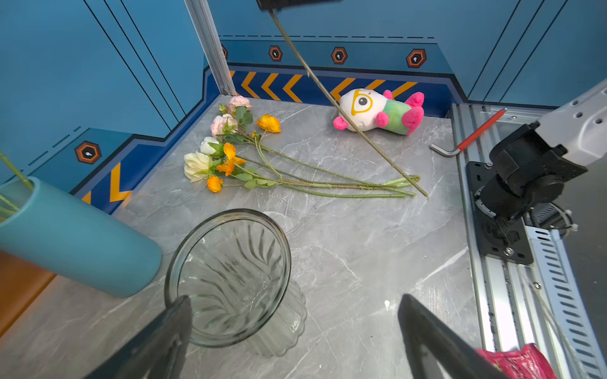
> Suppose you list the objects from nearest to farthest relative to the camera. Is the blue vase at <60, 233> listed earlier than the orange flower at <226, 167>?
yes
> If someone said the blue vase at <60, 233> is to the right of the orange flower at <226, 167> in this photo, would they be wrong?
yes
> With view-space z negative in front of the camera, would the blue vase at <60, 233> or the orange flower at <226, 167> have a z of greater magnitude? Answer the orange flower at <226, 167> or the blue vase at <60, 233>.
the orange flower
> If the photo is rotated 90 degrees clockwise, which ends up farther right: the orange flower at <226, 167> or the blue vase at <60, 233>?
the orange flower
